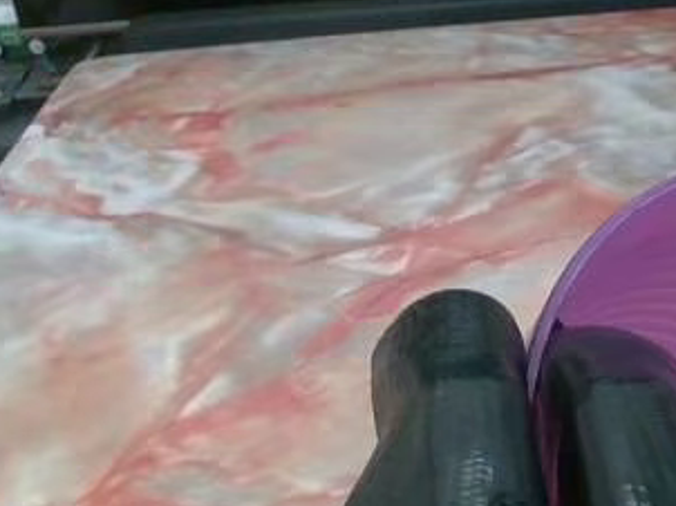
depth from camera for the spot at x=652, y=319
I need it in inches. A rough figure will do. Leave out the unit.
5
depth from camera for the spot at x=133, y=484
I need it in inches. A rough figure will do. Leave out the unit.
14
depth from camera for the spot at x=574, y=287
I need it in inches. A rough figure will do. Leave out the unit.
4
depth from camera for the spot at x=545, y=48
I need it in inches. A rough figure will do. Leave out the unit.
30
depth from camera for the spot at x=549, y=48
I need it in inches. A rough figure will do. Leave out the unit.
30
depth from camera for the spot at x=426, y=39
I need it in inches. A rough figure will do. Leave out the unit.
32
